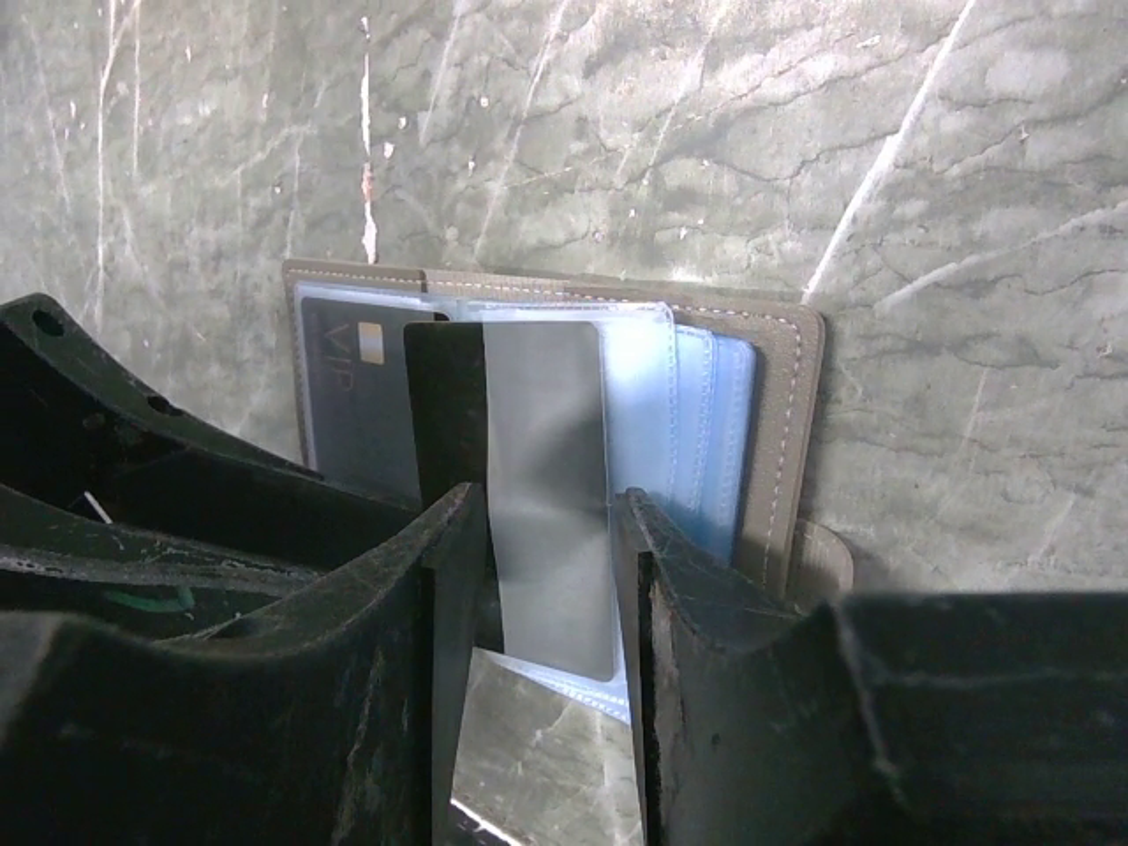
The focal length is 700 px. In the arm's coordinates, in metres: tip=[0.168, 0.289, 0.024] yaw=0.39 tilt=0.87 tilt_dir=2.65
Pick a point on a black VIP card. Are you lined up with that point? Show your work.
Black VIP card: at (358, 404)
Spot straight below the gripper: (583, 486)
Gap right in the image ≈ -0.074 m
Gap up in the image ≈ 0.009 m
Image right, in the arm's axes = (cos(yaw), sin(yaw)) = (cos(0.39), sin(0.39)) = (0.925, 0.380)
Image up, in the arm's axes = (-sin(yaw), cos(yaw)) = (-0.380, 0.925)
Move = gap right × image right + gap up × image up = -0.074 × (0.925, 0.380) + 0.009 × (-0.380, 0.925) = (-0.072, -0.020) m
New position = tip + move = (0.168, 0.289) + (-0.072, -0.020) = (0.096, 0.269) m
Distance to move = √((-0.072)² + (-0.020)²) = 0.075 m
Lined up (within 0.02 m)? 0.075 ≥ 0.02, so no
